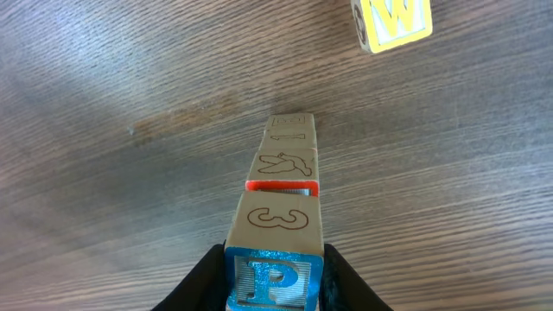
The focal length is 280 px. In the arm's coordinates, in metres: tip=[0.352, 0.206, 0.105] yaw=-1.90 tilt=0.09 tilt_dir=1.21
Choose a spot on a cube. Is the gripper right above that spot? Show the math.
Cube: at (273, 245)
Going straight down, the gripper lands at: (273, 257)
Error right in the image ≈ 0.001 m
Error up in the image ≈ 0.012 m
Image right, in the arm's axes = (cos(yaw), sin(yaw)) = (cos(-1.90), sin(-1.90)) = (-0.323, -0.946)
Image up, in the arm's axes = (-sin(yaw), cos(yaw)) = (0.946, -0.323)
Move = error right * image right + error up * image up = 0.001 * (-0.323, -0.946) + 0.012 * (0.946, -0.323) = (0.011, -0.005) m
Target = tip + move = (0.352, 0.206) + (0.011, -0.005) = (0.363, 0.201) m
Distance to move = sqrt(0.011^2 + (-0.005)^2) = 0.012 m
Lined up (within 0.02 m)? 0.012 < 0.02, so yes
